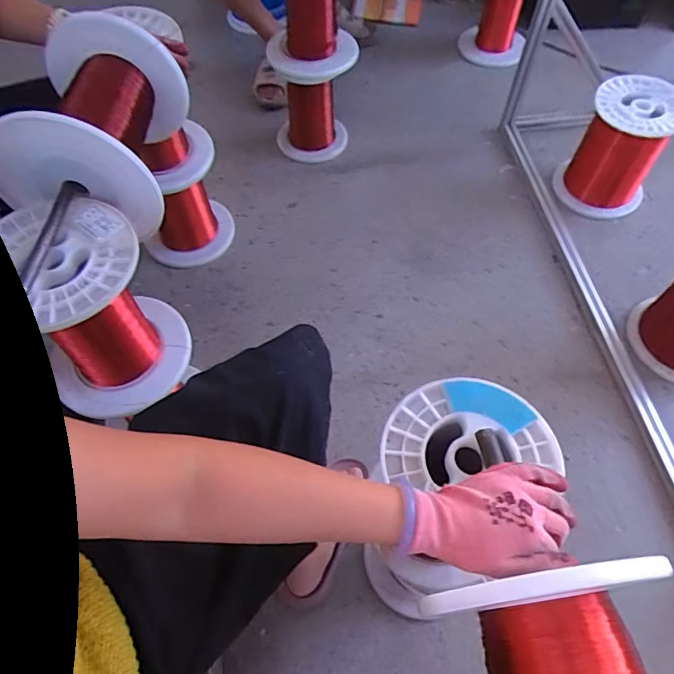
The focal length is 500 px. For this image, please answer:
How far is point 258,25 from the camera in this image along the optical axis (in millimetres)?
1474

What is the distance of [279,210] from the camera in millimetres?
1242

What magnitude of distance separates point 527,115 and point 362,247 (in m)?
0.621

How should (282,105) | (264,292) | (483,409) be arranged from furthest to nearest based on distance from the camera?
(282,105), (264,292), (483,409)

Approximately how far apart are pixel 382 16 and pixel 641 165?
38.57 inches

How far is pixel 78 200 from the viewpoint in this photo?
0.648m

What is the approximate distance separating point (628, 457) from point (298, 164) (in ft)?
3.361

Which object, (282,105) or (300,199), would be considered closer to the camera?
(300,199)

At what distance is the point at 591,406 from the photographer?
3.177 feet

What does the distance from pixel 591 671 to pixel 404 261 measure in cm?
92.1

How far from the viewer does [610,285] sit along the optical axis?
1.132m

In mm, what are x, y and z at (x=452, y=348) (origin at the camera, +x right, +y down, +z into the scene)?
(239, 24, 1040)

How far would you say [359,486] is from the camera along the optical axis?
1.352 feet

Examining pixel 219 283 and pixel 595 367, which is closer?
pixel 595 367

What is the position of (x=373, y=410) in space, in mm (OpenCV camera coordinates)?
(71, 145, 983)

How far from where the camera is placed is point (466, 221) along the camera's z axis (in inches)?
48.50

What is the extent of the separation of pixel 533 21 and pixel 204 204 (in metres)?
0.882

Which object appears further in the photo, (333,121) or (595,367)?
(333,121)

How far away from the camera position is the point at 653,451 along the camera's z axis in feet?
3.050

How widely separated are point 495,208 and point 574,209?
0.633 ft

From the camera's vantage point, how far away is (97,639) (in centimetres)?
39.1

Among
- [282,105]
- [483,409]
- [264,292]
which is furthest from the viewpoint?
[282,105]

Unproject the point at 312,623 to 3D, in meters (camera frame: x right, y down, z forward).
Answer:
(-0.039, 0.458, 0.792)
